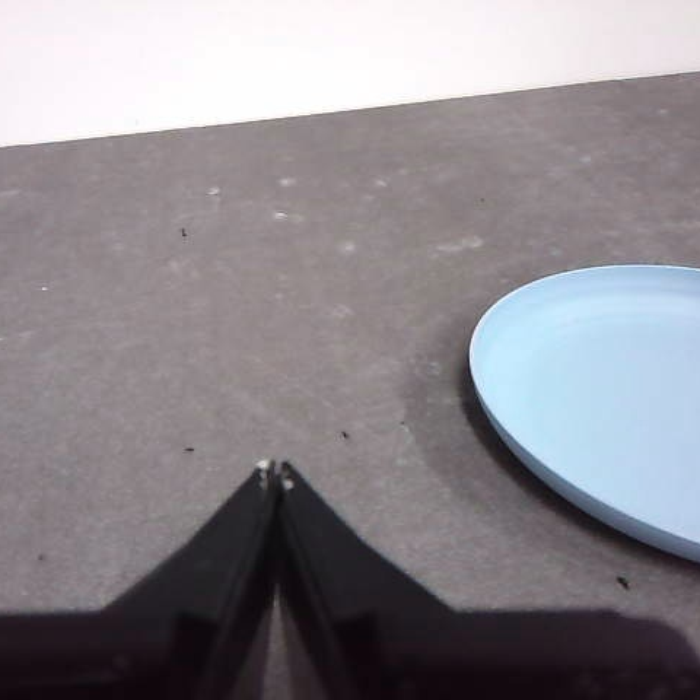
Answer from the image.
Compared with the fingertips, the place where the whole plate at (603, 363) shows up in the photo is higher.
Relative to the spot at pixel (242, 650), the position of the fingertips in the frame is higher.
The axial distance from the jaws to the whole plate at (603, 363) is 19.7 cm.
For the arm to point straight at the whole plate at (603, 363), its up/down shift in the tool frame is 5.2 cm down.
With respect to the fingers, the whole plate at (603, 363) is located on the right.
